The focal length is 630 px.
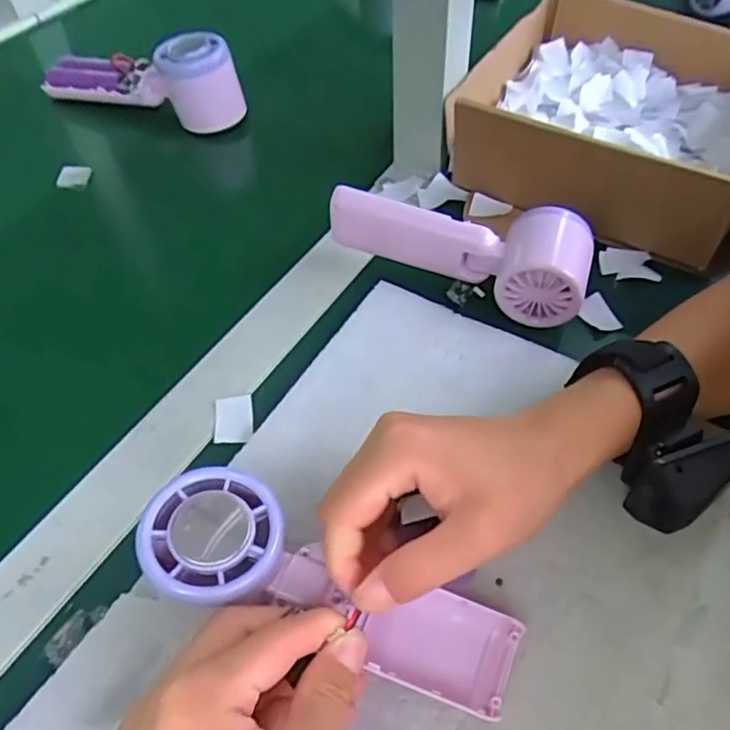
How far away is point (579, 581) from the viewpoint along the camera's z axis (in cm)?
28.6

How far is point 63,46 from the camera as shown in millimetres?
667

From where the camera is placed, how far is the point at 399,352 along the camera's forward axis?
0.385m

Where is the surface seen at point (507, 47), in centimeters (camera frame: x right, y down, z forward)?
(11.2, -24.3, 49.2)

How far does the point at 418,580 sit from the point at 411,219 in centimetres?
23.2

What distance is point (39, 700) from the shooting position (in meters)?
0.270

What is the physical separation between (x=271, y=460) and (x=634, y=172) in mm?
287

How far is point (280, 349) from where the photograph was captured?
0.394 metres

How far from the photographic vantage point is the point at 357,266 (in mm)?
426

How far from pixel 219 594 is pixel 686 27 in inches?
21.00

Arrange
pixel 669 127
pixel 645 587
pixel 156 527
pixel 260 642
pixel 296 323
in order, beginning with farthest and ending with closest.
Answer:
pixel 669 127 > pixel 296 323 > pixel 645 587 > pixel 156 527 > pixel 260 642

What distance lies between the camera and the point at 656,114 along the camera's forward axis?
0.515m

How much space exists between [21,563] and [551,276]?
12.43 inches

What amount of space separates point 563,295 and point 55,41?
22.34 inches

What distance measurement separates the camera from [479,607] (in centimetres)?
27.0

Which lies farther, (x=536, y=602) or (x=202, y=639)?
(x=536, y=602)

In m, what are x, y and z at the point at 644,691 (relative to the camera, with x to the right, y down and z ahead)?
(0.124, 0.145, 0.254)

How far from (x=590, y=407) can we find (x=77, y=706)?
25.5cm

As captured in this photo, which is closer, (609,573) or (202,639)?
(202,639)

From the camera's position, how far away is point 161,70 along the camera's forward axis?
0.513 meters

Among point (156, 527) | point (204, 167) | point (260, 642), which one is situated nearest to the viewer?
point (260, 642)

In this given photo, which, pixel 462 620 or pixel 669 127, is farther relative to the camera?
pixel 669 127

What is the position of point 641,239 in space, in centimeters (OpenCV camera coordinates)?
(19.3, -8.8, 42.4)
